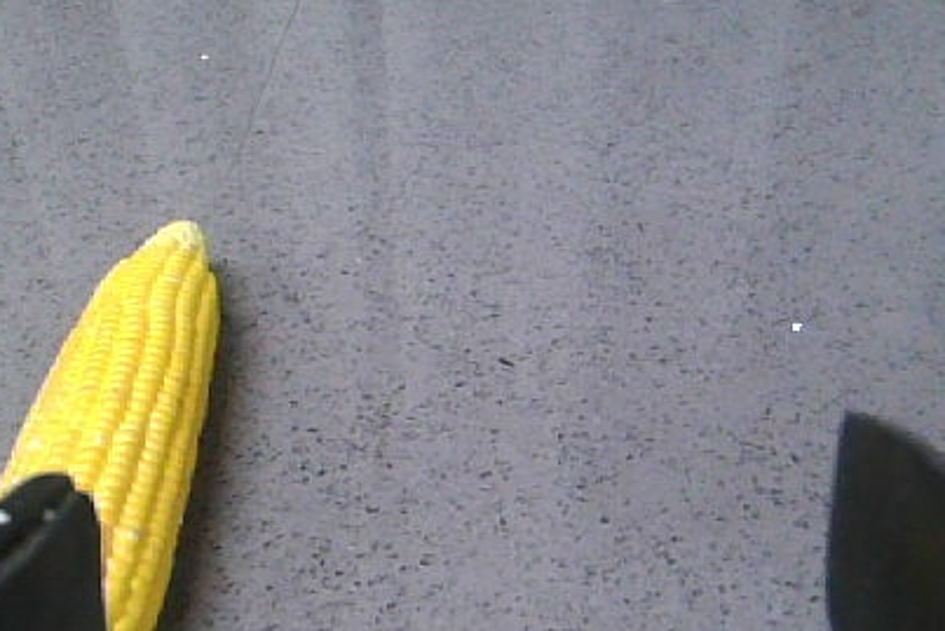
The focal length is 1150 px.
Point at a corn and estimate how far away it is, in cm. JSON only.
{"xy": [120, 404], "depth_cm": 32.2}
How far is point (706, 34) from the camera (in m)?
0.604
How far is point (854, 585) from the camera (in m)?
0.110
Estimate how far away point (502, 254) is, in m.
0.452
